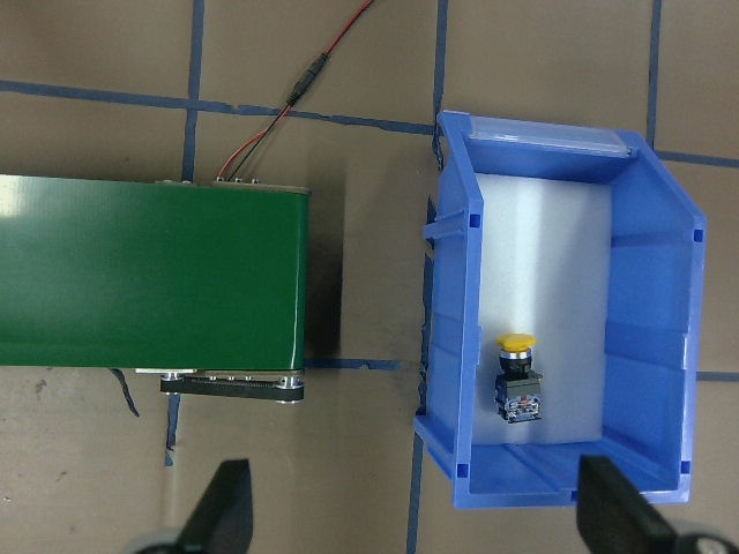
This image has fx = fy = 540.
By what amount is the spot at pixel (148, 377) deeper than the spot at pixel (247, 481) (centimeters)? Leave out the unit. 35.7
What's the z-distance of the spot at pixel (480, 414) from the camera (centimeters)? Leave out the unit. 51.8
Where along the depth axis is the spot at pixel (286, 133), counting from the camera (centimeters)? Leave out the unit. 51.7
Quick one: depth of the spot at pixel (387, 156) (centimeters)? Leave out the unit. 53.3
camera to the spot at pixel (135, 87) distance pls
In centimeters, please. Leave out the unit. 49.6
